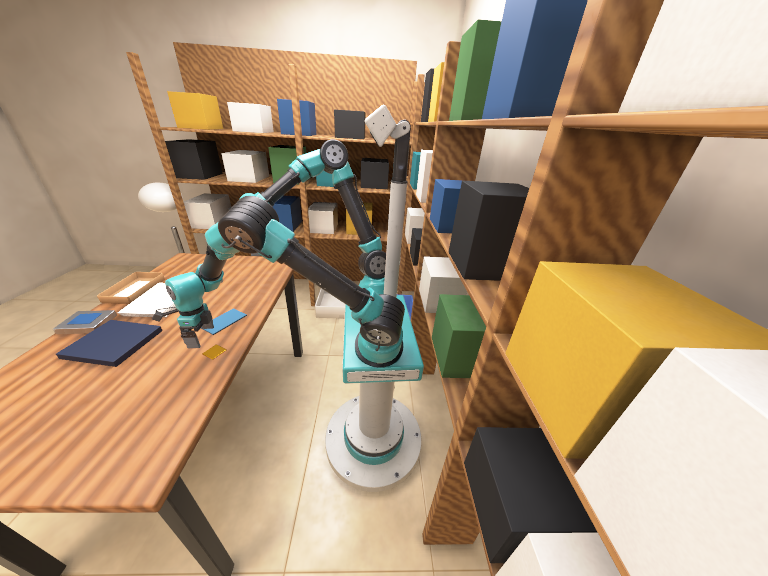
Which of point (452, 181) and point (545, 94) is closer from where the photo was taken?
point (545, 94)

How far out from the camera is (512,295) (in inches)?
21.52

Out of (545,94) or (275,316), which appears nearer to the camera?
(545,94)

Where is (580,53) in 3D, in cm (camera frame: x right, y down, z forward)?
(26.3, -31.4, 36.9)

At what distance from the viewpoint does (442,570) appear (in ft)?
3.70

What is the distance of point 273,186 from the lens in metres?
1.05

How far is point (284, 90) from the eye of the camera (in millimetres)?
2236

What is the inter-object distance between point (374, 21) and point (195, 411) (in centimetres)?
284.2

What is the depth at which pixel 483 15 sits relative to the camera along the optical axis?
174.5 cm

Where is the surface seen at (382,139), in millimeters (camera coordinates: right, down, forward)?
(-4, -418, 778)

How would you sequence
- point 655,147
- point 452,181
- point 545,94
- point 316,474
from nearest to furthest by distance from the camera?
1. point 655,147
2. point 545,94
3. point 452,181
4. point 316,474

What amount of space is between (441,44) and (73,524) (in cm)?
365.3

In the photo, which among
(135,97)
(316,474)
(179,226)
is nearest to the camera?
(316,474)

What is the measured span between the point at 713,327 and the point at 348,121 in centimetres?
222.6

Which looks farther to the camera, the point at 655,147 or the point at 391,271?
the point at 391,271

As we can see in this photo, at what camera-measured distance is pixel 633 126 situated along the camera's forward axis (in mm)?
290

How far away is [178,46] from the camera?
208.4 cm

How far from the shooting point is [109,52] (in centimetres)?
222.1

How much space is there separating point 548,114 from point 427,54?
7.452 feet

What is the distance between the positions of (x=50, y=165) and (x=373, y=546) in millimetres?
4130

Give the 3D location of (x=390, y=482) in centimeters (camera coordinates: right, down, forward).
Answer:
(3.2, 95.5, 135.5)

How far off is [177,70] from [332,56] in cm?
132.3

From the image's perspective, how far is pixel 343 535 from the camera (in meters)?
1.21
